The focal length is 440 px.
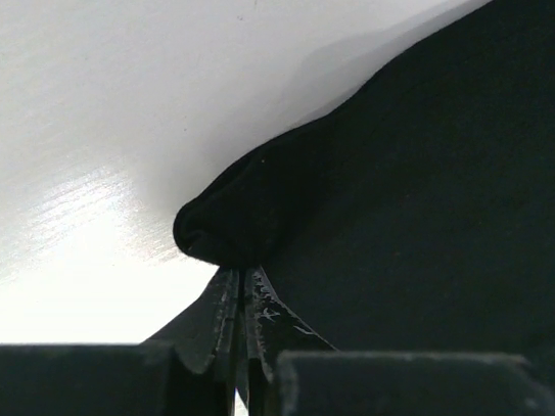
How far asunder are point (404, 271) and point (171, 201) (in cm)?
9.7

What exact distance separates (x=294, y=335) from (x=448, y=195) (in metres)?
0.11

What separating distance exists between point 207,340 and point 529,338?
0.625 ft

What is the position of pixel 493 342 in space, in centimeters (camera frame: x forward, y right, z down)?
(20.8, 9.9, 6.2)

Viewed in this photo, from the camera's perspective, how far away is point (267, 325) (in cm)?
8.8

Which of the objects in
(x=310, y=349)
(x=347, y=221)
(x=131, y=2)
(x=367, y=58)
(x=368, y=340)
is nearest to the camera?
(x=310, y=349)

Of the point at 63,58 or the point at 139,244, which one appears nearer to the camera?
the point at 63,58

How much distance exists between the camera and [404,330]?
0.631 ft

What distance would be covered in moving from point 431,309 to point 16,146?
16.9 cm

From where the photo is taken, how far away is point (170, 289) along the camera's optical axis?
161 millimetres

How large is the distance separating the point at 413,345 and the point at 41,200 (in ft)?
0.53

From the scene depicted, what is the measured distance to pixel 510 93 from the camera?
15.7 cm

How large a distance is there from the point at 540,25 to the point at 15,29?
0.16m

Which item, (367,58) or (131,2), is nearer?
(131,2)

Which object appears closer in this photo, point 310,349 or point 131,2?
point 310,349

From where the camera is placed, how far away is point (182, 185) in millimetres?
143

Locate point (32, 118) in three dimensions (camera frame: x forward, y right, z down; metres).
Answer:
(0.122, -0.071, -0.026)

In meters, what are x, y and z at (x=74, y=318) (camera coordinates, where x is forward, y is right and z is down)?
(0.157, -0.076, 0.041)

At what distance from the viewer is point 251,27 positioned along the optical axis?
126 millimetres

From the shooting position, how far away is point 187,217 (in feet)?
0.48

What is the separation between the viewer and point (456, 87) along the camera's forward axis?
151mm

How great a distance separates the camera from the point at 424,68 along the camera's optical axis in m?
0.15

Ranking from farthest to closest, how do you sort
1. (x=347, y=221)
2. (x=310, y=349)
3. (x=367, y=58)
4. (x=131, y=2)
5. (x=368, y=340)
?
(x=368, y=340) > (x=347, y=221) > (x=367, y=58) > (x=131, y=2) > (x=310, y=349)
